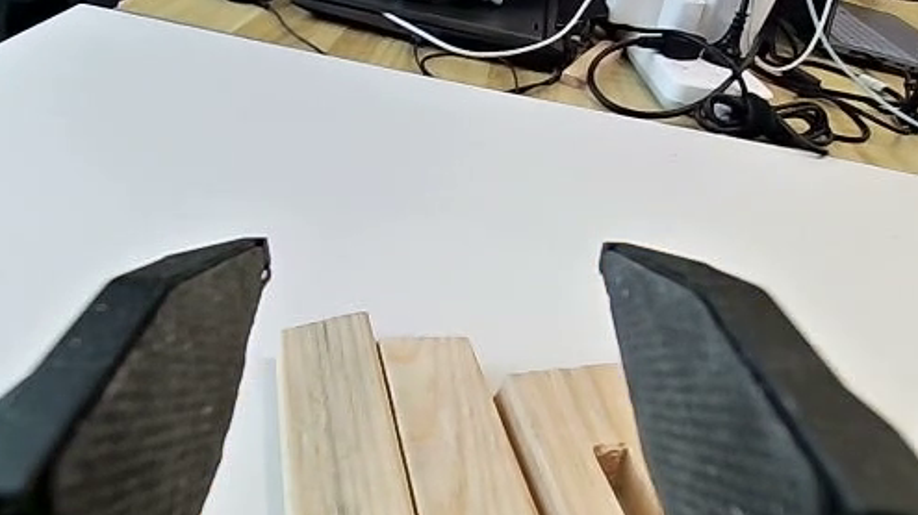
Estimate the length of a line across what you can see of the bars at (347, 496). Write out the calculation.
Actual span ≈ 3.4 cm
Edges: (287, 501), (409, 491)
Apparent span = √((409 - 287)² + (501 - 491)²) = 122 px
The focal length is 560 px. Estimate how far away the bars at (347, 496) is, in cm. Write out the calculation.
Distance from the camera = focal length × actual span / apparent span = 560 × 3.4 / 122 = 15.6 cm
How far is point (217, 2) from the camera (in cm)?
51.0
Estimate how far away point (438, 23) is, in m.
0.501
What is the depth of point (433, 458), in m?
0.172
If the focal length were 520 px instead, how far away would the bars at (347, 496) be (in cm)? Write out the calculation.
Distance from the camera = focal length × actual span / apparent span = 520 × 3.4 / 122 = 14.5 cm
